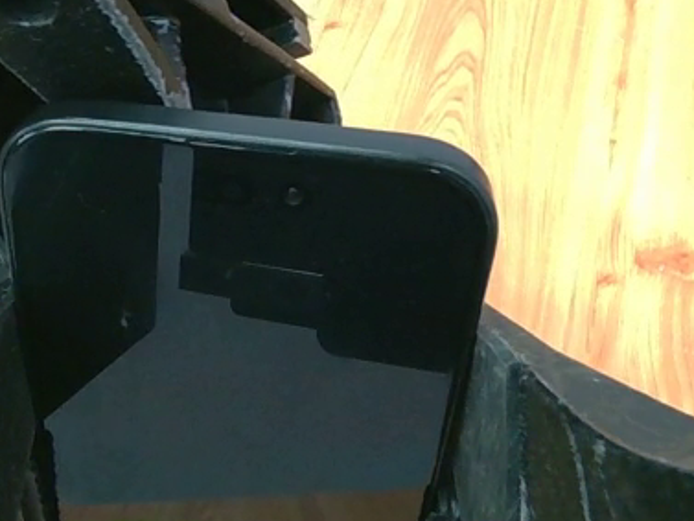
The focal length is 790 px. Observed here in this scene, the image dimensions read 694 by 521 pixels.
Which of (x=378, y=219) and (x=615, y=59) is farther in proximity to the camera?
(x=615, y=59)

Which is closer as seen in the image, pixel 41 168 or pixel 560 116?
pixel 41 168

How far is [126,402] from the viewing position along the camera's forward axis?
5.13 inches

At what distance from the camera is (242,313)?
0.391 feet

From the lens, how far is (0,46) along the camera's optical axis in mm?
101

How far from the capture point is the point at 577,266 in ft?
1.260

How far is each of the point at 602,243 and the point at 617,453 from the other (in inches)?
12.97

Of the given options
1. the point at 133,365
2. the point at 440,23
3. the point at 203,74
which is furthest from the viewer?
the point at 440,23

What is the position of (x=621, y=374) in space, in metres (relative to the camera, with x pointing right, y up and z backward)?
(0.120, -0.049, -0.363)

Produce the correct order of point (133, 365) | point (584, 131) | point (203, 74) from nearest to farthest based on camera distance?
point (133, 365) < point (203, 74) < point (584, 131)

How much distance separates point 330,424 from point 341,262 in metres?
0.032

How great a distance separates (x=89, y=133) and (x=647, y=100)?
0.374m

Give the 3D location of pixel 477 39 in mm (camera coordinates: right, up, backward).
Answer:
(72, 124, -442)

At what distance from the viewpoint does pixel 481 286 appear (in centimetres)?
11.4

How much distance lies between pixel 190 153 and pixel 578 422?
0.057 meters

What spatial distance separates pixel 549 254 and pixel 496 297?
0.034 metres

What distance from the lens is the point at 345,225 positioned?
108mm

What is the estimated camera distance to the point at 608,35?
0.434 meters

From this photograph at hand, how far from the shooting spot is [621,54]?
43.0cm

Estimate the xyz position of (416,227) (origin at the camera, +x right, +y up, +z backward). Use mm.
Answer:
(9, 5, -108)

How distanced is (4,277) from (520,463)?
0.327ft

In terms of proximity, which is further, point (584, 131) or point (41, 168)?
point (584, 131)

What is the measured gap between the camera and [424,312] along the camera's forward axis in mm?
116
